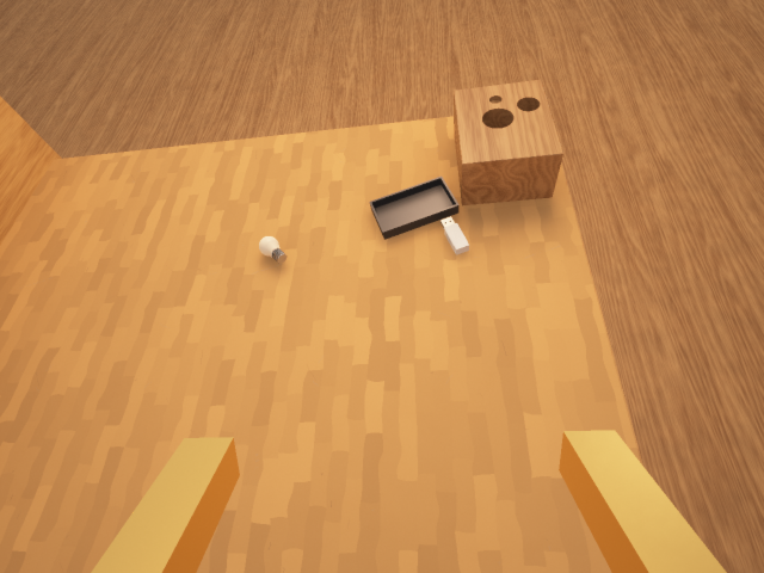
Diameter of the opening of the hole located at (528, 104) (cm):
2.3 cm
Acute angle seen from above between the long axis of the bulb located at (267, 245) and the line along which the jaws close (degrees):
48°
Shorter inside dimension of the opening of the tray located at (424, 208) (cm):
4.3 cm
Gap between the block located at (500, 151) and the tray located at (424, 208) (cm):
0.7 cm
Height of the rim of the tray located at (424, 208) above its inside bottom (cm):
1.0 cm
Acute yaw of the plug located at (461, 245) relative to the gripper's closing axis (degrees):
72°
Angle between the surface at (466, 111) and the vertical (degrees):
90°
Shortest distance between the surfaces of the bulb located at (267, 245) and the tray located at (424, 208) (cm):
10.1 cm
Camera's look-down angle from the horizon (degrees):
57°
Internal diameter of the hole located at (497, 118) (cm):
3.2 cm
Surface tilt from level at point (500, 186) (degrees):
90°
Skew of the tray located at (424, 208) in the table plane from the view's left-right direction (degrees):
18°
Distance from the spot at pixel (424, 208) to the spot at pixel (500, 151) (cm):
9.7 cm
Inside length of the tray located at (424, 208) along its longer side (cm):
8.0 cm
